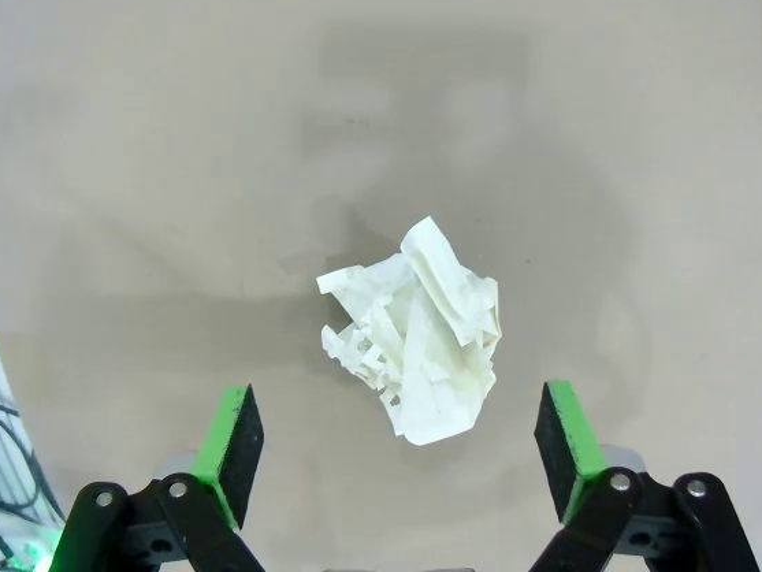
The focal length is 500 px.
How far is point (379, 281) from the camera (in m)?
0.179
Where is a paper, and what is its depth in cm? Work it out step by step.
Pixel: (422, 338)
Opposite edges: (369, 267), (482, 401)
Apparent span = √((482 − 369)² + (401 − 267)²) = 175 px
Physical span ≈ 6.3 cm
Distance from the camera = focal length × physical span ÷ apparent span = 500 × 6.3 ÷ 175 = 18.0 cm
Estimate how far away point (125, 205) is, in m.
0.184
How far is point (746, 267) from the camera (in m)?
0.196
